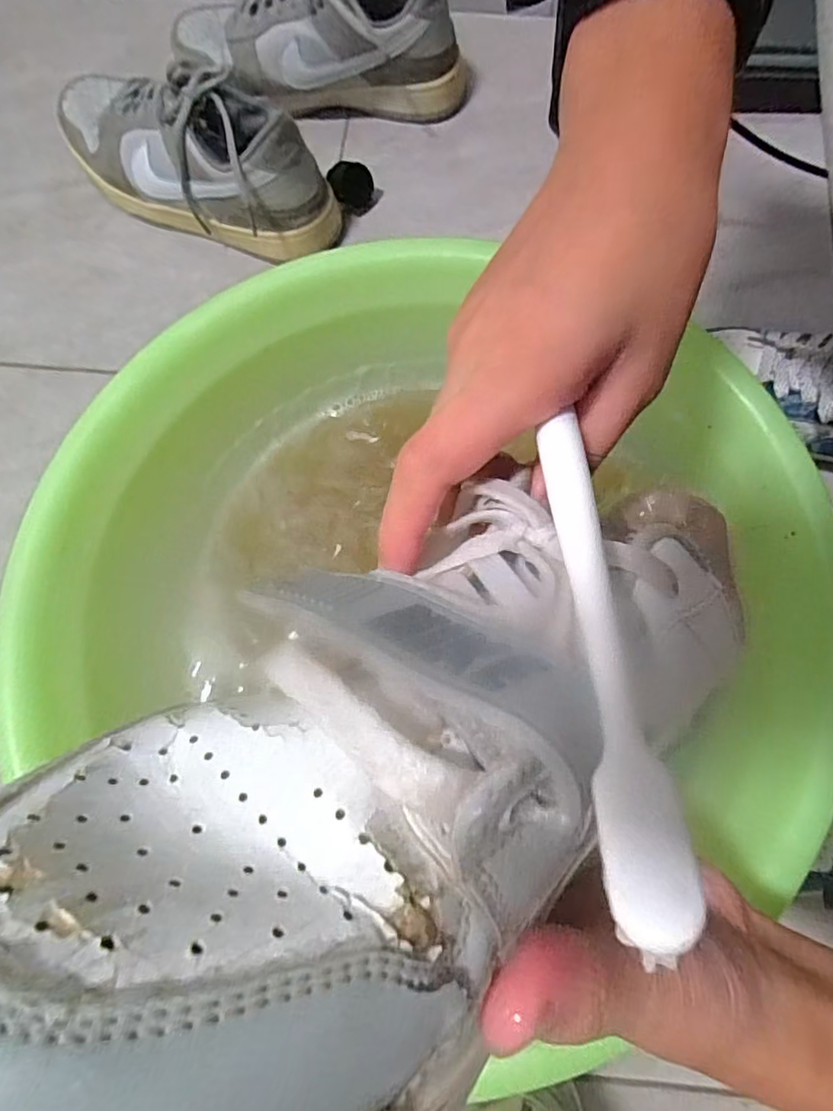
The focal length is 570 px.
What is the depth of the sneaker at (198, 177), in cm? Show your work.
Edges: (56, 114), (341, 209)
True size across the view ≈ 22.5 cm
Size in the image = √((341 - 56)² + (209 - 114)²) = 300 px
Depth = focal length · true size / size in the image = 570 · 22.5 / 300 = 42.8 cm
